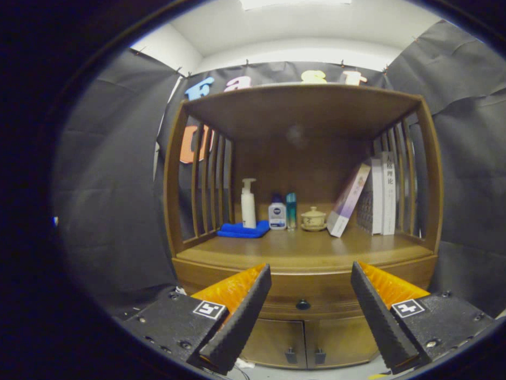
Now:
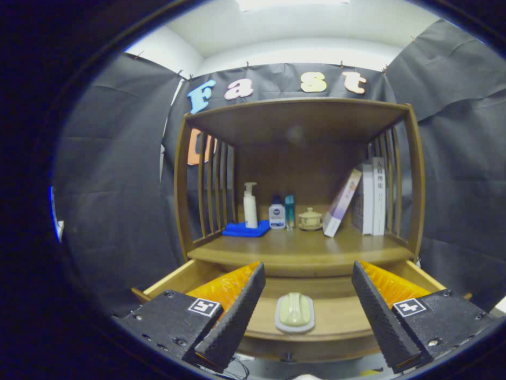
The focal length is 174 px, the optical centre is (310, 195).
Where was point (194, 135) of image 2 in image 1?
[189, 132]
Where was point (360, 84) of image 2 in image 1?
[361, 83]
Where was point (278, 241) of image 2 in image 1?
[278, 242]
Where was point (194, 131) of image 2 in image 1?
[189, 124]
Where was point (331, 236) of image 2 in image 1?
[338, 236]
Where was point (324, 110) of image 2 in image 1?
[330, 101]
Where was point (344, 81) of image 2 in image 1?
[345, 80]
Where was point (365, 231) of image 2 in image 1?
[375, 230]
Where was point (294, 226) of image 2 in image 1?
[296, 226]
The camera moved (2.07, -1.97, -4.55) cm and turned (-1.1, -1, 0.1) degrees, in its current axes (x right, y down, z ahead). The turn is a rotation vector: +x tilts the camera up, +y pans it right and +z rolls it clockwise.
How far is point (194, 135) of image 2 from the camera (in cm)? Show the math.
In image 1: (189, 132)
Lens distortion: too large to triangulate
Depth by eye ~ 92.9 cm
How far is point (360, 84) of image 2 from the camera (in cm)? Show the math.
In image 1: (361, 83)
Lens distortion: too large to triangulate
Depth by eye ~ 109.5 cm
